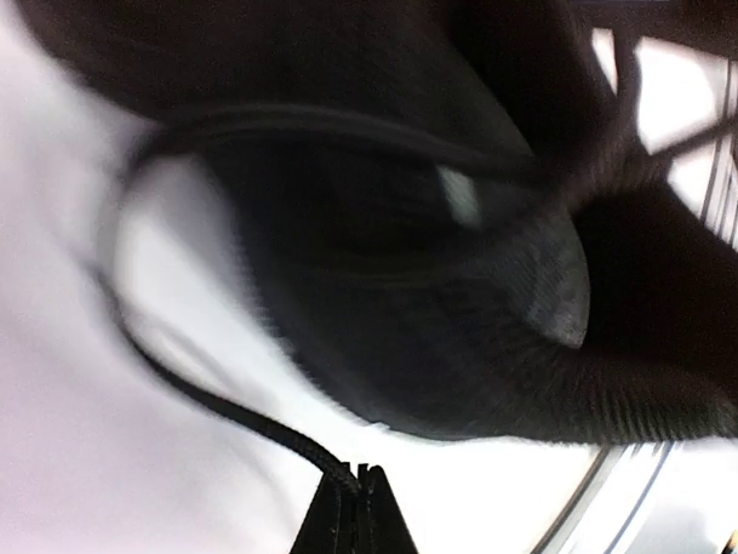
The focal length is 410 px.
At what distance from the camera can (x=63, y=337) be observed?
103 mm

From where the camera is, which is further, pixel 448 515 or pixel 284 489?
pixel 448 515

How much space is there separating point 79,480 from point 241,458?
0.059 metres

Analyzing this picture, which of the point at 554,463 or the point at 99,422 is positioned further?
the point at 554,463

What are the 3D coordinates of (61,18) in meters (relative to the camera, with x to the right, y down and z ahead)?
(-0.103, -0.086, 0.092)

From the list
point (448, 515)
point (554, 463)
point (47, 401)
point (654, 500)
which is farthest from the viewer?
point (654, 500)

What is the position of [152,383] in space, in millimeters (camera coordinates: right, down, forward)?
(-68, 34, 115)

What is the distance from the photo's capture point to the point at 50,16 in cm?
9.1

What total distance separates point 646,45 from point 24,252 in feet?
1.249

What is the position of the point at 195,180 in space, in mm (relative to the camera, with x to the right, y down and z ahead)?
(-54, -30, 119)

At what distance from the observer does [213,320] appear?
0.123 metres

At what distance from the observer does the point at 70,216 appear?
0.103 m

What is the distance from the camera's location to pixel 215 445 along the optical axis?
0.123 metres

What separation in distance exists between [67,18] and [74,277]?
0.088 metres

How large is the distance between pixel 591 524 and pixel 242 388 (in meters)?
0.223

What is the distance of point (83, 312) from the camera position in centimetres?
10.6

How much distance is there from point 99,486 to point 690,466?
0.407 m

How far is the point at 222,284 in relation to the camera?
12.3 centimetres

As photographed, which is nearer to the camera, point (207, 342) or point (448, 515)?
point (207, 342)

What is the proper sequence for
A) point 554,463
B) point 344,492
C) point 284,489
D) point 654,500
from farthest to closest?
1. point 654,500
2. point 554,463
3. point 284,489
4. point 344,492

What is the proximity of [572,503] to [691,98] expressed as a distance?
1.094ft

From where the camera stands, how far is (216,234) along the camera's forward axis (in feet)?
0.401

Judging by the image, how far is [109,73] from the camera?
10.3 centimetres
